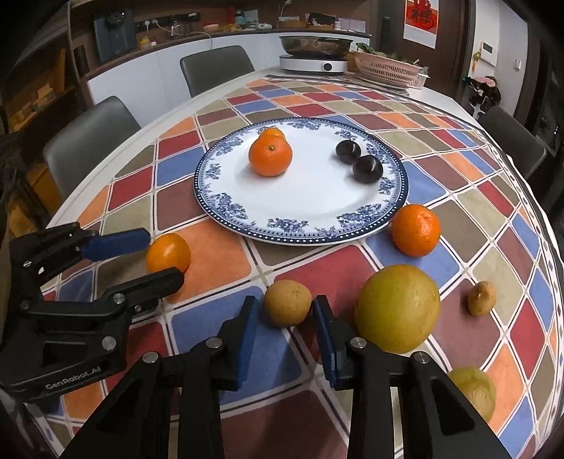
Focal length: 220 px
Q1. Depth comparison between the point at x=298, y=383 and the point at x=286, y=153: which is farther?
[A] the point at x=286, y=153 [B] the point at x=298, y=383
A1. A

Q2. Depth comparison between the point at x=401, y=144 and the point at x=152, y=303: which is farther?
[A] the point at x=401, y=144 [B] the point at x=152, y=303
A2. A

Q3. Depth comparison between the point at x=308, y=107 and the point at x=224, y=425: which is farther?
[A] the point at x=224, y=425 [B] the point at x=308, y=107
A3. B

Q4. Estimate how far from the lens the point at x=209, y=222 is.
[A] 0.287m [B] 0.747m [C] 0.463m [D] 0.178m
A4. D

Q5. distance from the point at x=298, y=383 to the point at x=401, y=144?
[A] 0.314m [B] 0.628m [C] 0.157m
A5. A

